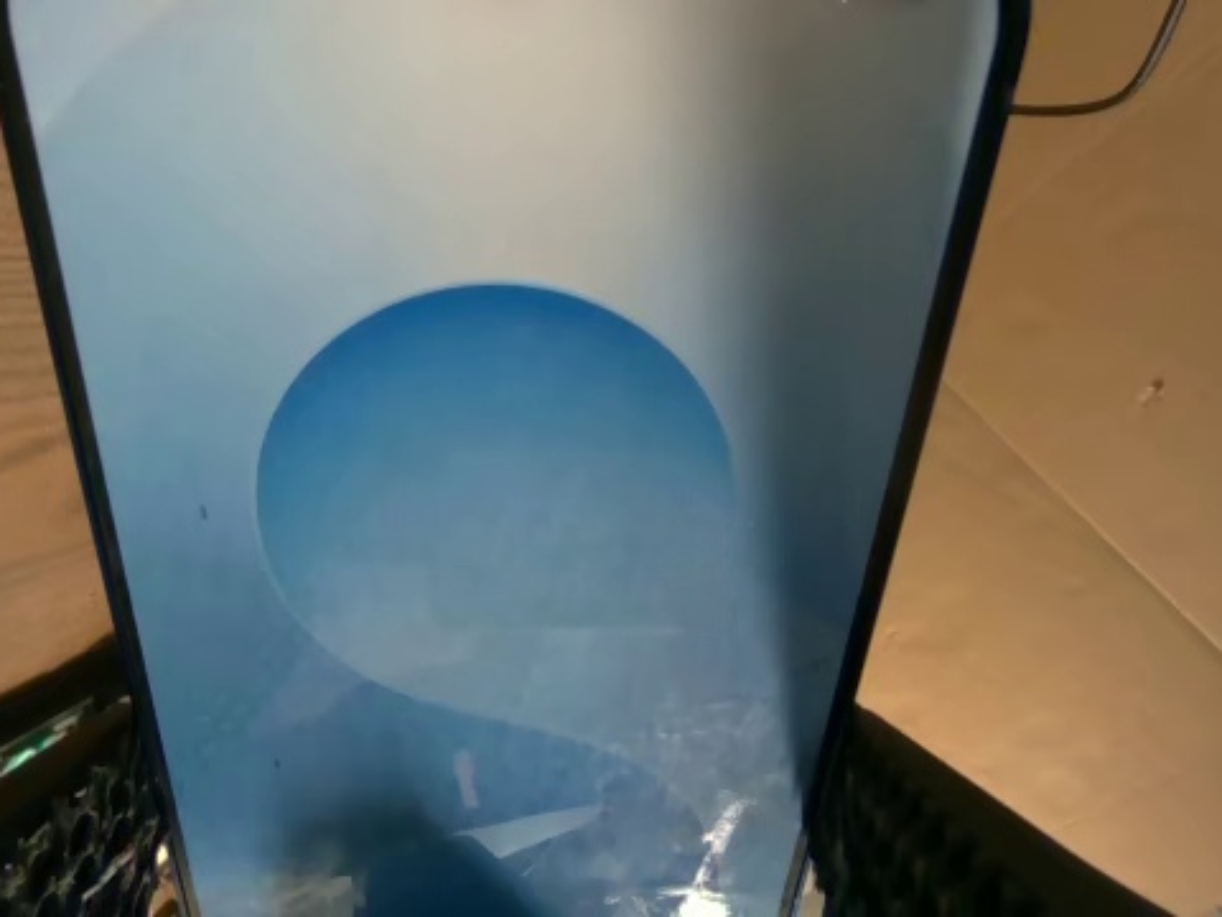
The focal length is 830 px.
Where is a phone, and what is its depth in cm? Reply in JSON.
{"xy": [502, 266], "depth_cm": 6.6}
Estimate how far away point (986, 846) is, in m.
0.063
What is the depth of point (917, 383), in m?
0.071
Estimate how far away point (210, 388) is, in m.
0.069
